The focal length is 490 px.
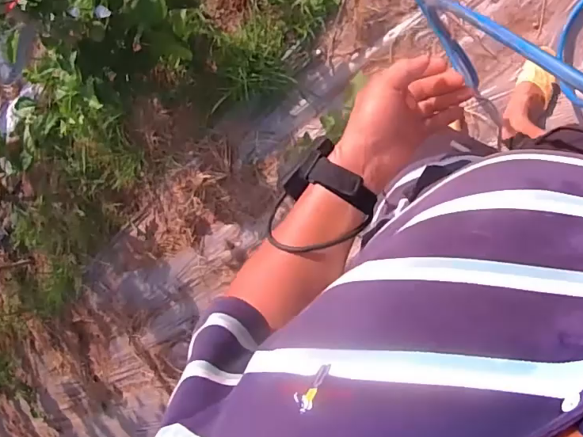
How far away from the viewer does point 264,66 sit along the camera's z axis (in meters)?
1.333

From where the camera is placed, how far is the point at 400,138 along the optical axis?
466mm

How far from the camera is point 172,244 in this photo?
5.530 ft

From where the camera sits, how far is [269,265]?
0.452 meters

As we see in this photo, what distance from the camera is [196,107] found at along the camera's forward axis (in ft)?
4.765

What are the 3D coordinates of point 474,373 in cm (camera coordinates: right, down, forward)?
(7.5, 7.2, 19.9)

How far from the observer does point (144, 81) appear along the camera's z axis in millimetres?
1470

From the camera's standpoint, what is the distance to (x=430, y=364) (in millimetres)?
213

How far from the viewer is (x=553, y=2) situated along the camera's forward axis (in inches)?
41.26

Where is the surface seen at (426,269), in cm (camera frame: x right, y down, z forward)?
(7.3, 2.9, 26.4)

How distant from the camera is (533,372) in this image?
18.9cm

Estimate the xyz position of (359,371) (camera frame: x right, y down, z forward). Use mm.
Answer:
(28, 73, 226)
